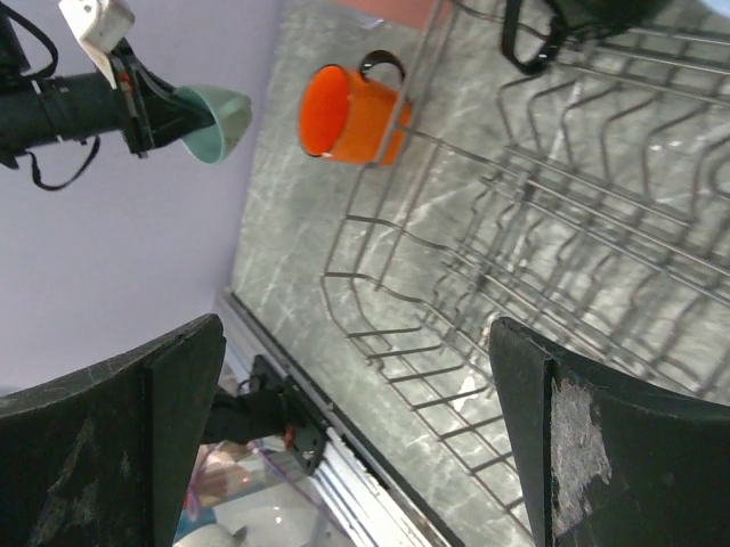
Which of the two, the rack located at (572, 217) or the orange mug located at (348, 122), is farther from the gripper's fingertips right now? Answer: orange mug
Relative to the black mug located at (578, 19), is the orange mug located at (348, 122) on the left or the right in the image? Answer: left
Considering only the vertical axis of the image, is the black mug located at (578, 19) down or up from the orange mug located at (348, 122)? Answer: up
